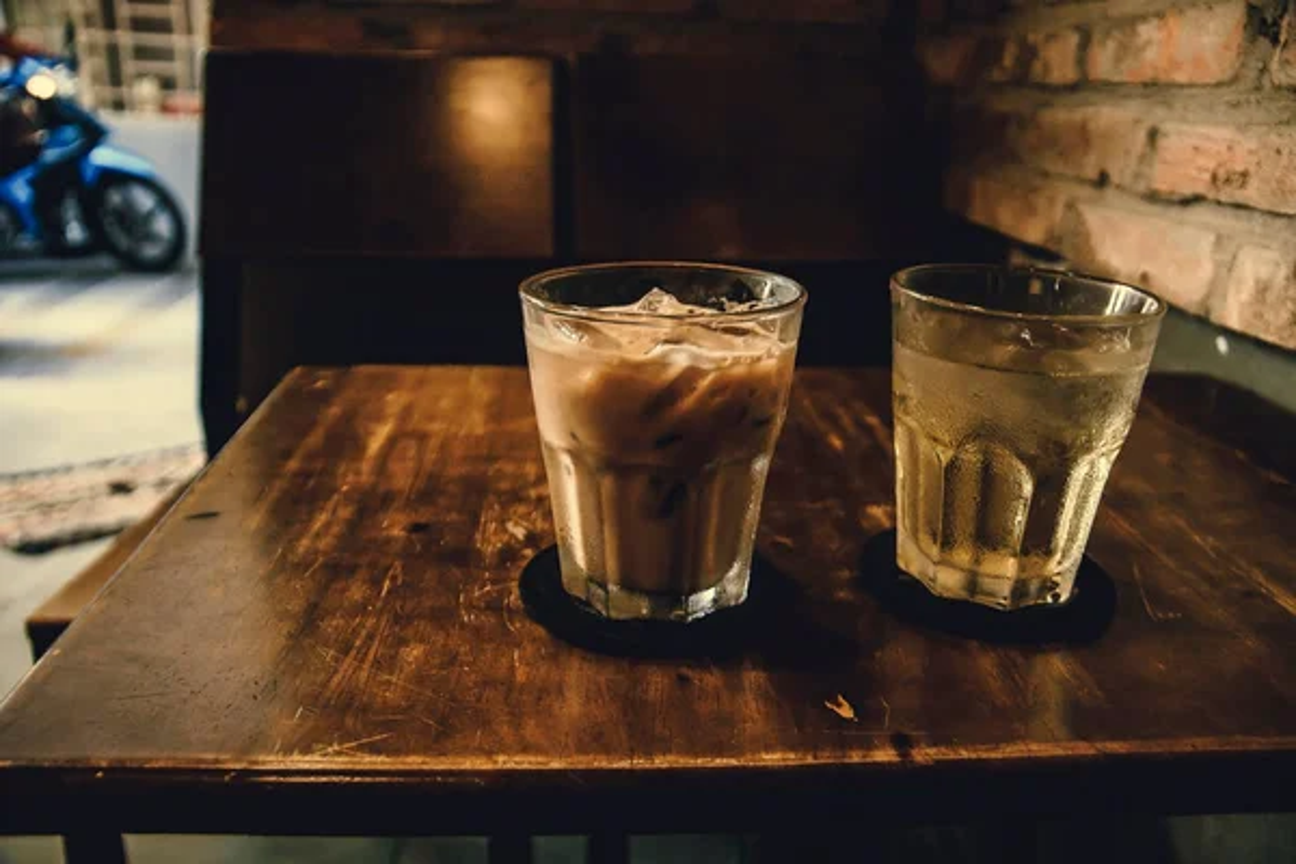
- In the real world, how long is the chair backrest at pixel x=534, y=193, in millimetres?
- 575 millimeters.
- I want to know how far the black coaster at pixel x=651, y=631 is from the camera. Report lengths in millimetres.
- 478 millimeters.
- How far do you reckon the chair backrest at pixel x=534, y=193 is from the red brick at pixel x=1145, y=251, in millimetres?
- 477 millimeters.
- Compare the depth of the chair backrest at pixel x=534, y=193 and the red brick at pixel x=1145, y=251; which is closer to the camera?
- The red brick.
